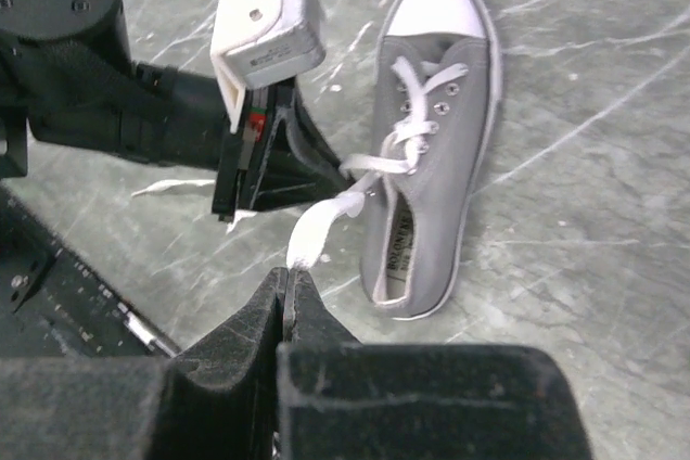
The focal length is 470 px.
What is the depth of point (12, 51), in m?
0.187
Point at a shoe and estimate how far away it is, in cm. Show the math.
Location: (439, 55)
Opposite edges: (363, 284), (484, 5)
Size in pixels = √((484 − 363)² + (284 − 5)²) = 304 px
Physical size ≈ 21.7 cm
Depth = focal length × physical size ÷ size in pixels = 470 × 21.7 ÷ 304 = 33.5 cm
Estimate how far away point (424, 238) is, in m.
0.295
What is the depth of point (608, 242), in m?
0.315
